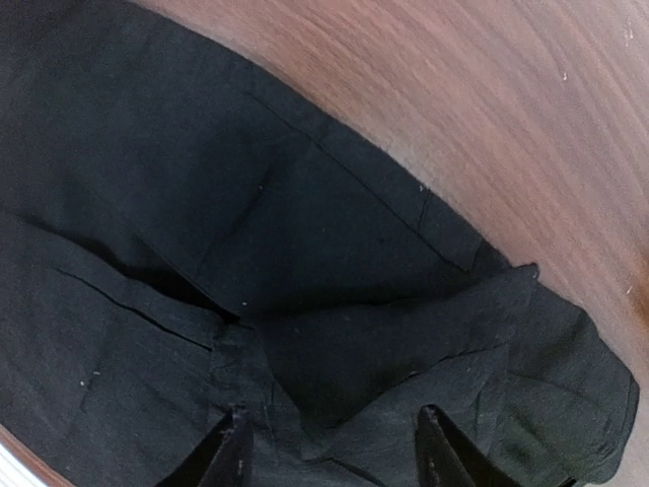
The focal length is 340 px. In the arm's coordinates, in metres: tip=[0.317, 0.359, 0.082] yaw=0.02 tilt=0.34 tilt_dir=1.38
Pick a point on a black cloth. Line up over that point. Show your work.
Black cloth: at (213, 251)
Spot straight below the gripper: (325, 355)
Offset right in the picture ~ -0.045 m
Offset up in the picture ~ 0.048 m
Picture right, in the arm's axes = (cos(yaw), sin(yaw)) = (cos(0.02), sin(0.02)) = (1.000, 0.020)
Picture up, in the arm's axes = (-sin(yaw), cos(yaw)) = (-0.020, 1.000)
Move = offset right * picture right + offset up * picture up = -0.045 * (1.000, 0.020) + 0.048 * (-0.020, 1.000) = (-0.046, 0.047) m
Goal = tip + move = (0.317, 0.359) + (-0.046, 0.047) = (0.271, 0.406) m
Distance to move = sqrt((-0.046)**2 + 0.047**2) = 0.066 m
Lined up to begin with (within 0.02 m)? 0.066 >= 0.02, so no
